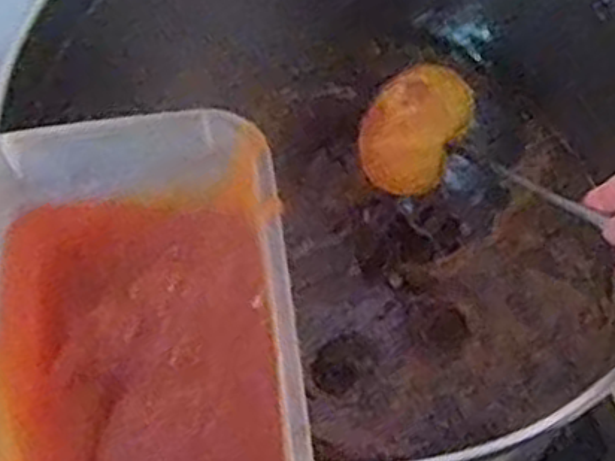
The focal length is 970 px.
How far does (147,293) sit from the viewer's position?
0.58m

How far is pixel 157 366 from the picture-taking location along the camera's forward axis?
564 millimetres

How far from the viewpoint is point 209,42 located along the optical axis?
92.7 centimetres

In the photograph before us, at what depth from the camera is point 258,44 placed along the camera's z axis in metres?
0.94

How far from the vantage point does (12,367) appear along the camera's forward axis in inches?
21.23

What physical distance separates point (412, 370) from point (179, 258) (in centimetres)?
34.2

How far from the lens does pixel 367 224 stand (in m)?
0.90

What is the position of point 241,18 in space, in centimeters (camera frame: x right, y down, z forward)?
(-6.1, -20.0, 93.1)

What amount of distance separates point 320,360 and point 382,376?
57mm

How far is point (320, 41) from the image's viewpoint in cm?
94.0

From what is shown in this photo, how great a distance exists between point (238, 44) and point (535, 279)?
357 millimetres

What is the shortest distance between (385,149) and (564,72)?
225 mm

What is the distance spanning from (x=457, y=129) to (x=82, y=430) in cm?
38.5

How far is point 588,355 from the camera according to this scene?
84.8 centimetres

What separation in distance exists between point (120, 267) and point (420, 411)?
1.220ft

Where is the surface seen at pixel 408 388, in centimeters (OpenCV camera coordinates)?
(9.0, 14.0, 85.8)

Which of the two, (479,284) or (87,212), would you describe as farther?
(479,284)

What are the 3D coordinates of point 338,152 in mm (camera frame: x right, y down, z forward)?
(31, -76, 951)

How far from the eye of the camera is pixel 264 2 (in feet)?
3.06
